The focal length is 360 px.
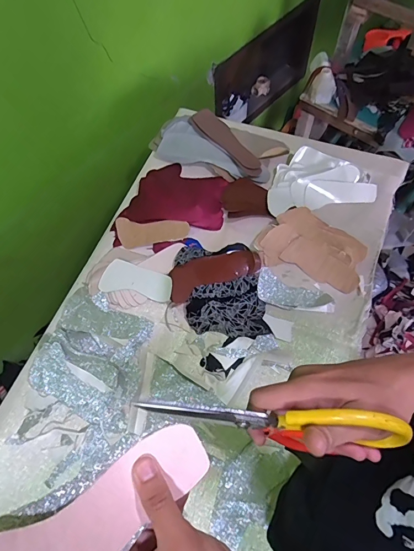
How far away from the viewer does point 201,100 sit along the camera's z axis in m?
1.313

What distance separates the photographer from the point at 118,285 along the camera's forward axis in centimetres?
77.1

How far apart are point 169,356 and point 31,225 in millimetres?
794

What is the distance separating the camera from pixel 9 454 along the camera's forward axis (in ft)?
2.133

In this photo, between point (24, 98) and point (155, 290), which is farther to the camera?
point (24, 98)

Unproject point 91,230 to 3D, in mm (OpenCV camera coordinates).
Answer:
(-456, -180, 1430)

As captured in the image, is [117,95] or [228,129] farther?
[117,95]

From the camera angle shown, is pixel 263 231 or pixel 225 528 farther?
pixel 263 231

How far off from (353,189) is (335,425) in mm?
719

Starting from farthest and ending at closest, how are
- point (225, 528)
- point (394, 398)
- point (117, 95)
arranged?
point (117, 95) → point (225, 528) → point (394, 398)

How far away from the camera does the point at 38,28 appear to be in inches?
32.05

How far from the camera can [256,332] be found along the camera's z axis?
0.723 metres

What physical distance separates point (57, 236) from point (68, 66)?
596 mm

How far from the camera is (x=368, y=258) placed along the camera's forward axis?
0.772m

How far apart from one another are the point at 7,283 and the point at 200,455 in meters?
1.214

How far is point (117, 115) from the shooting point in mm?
1096

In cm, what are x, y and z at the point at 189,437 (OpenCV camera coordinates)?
(-1.3, 12.1, 26.9)

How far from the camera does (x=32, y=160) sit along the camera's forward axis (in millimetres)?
1060

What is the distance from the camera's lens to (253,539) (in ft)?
1.898

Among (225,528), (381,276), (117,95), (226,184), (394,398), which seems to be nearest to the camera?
(394,398)

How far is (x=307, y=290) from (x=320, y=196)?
0.235m

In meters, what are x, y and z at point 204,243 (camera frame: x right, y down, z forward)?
(-0.006, -0.073, 0.827)

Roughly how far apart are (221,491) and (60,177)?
1.008m
